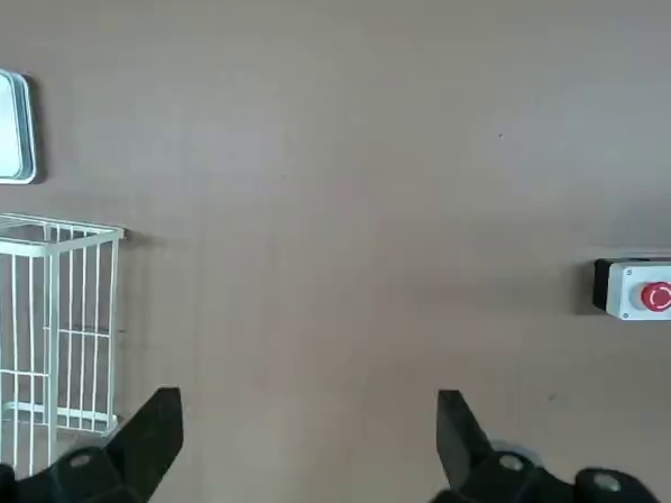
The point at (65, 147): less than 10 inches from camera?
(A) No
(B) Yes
A
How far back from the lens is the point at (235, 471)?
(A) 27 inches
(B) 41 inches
A
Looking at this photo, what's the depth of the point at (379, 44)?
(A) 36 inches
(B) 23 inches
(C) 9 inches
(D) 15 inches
B
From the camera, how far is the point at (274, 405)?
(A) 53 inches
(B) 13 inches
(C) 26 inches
C
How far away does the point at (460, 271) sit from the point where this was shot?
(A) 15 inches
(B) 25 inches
B
